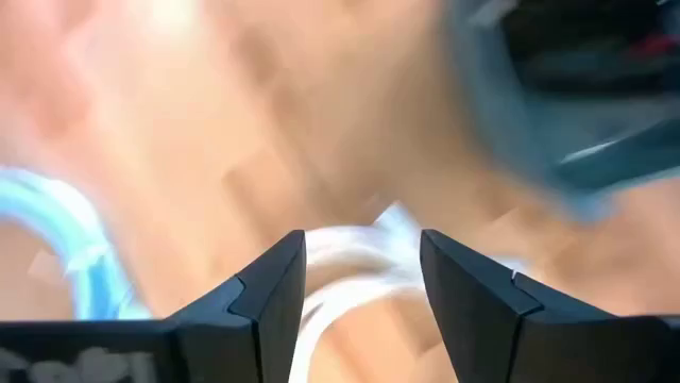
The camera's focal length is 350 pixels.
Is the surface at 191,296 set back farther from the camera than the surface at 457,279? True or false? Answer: true
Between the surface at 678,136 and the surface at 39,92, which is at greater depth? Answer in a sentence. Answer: Comparing the surface at 678,136 with the surface at 39,92, the object at greater depth is the surface at 39,92.
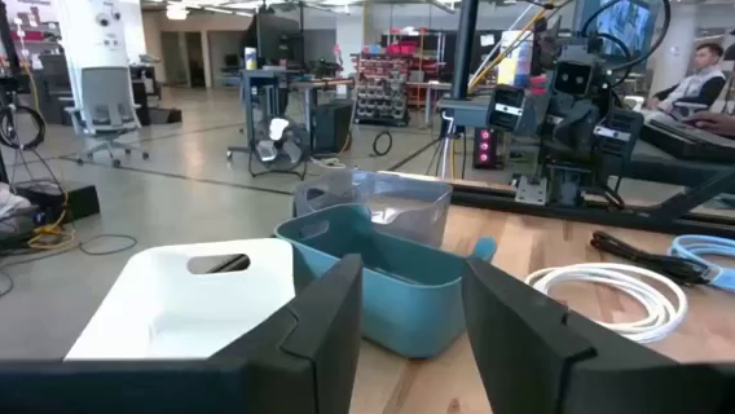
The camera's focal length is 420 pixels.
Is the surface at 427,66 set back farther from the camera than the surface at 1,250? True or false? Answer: true
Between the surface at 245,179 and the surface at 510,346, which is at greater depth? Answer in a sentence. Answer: Comparing the surface at 245,179 with the surface at 510,346, the object at greater depth is the surface at 245,179.
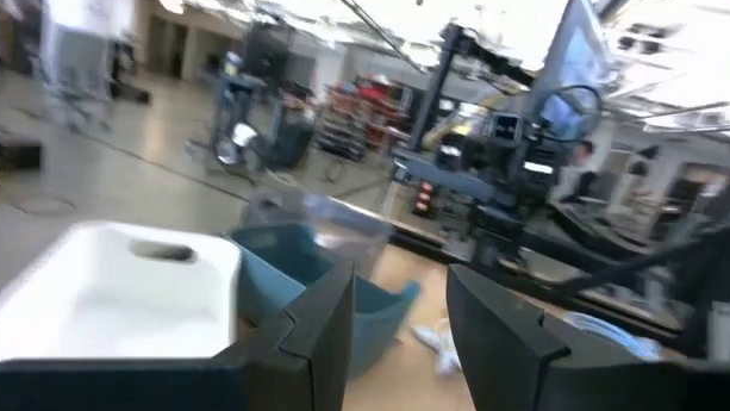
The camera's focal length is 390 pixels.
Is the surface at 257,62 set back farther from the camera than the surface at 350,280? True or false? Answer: true
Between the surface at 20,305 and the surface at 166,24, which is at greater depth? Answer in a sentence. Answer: Comparing the surface at 20,305 with the surface at 166,24, the object at greater depth is the surface at 166,24.
